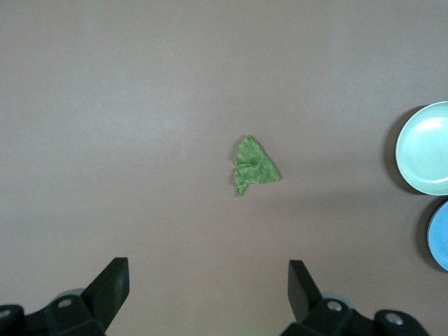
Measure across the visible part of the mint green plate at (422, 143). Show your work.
Physical span ≈ 17.4 cm
Edge pixels: (421, 109), (421, 192)
Apparent span = 192 - 109 = 83 px
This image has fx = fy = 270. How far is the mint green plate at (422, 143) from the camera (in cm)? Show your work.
Depth = focal length × physical span / apparent span = 270 × 17.4 / 83 = 56.6 cm
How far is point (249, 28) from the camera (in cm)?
56.4
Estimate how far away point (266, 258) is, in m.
0.63
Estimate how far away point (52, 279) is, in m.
0.64
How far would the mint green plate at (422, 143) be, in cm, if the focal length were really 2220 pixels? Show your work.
Depth = focal length × physical span / apparent span = 2220 × 17.4 / 83 = 465.4 cm
